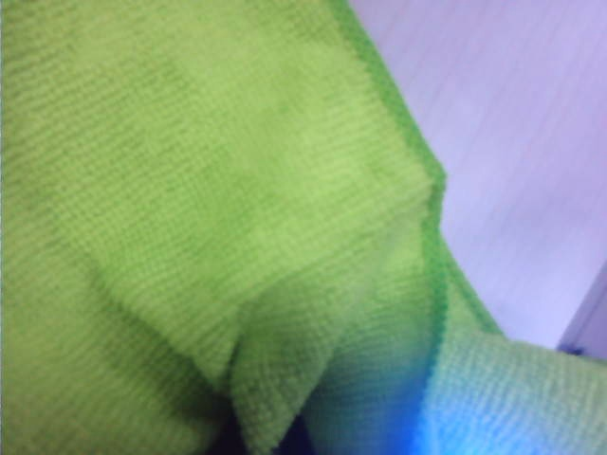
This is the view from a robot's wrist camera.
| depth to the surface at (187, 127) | 3.2 in |
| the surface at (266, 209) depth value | 3.2 in |
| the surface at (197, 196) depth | 3.2 in |
